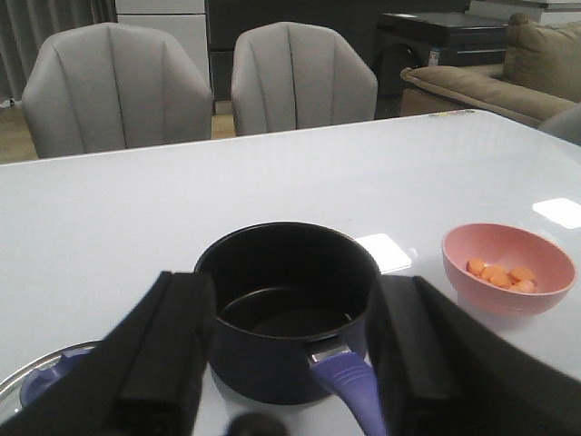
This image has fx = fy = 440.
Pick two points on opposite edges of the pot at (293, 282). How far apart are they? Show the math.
Real span ~ 17.4 cm
Edge pixels: (284, 223), (292, 403)
Span in pixels = sqrt((292 - 284)**2 + (403 - 223)**2) = 180 px
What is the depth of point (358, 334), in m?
0.359
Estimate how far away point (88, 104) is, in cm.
123.1
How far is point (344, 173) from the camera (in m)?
0.803
